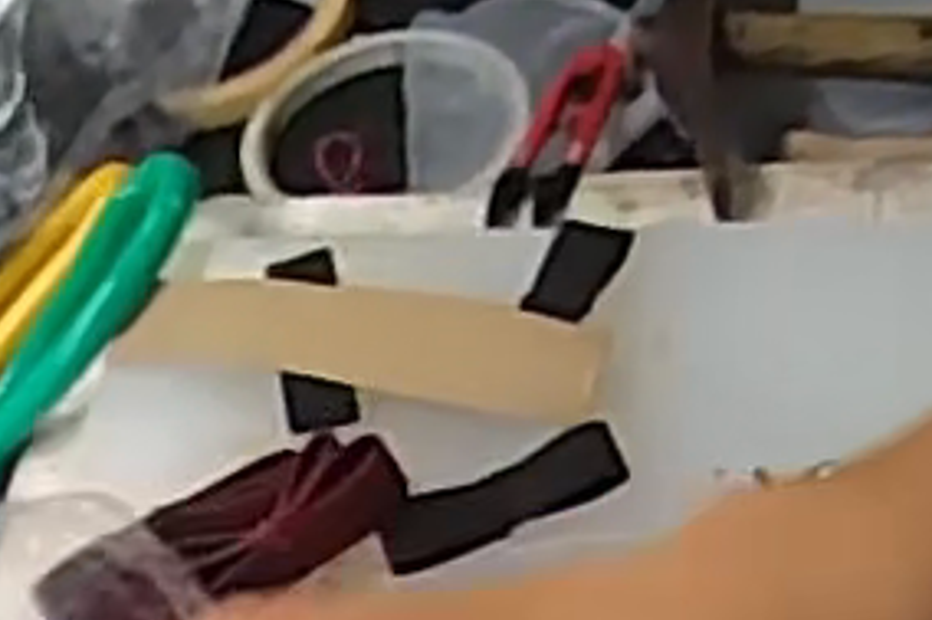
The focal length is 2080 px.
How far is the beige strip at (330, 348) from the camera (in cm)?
50.6
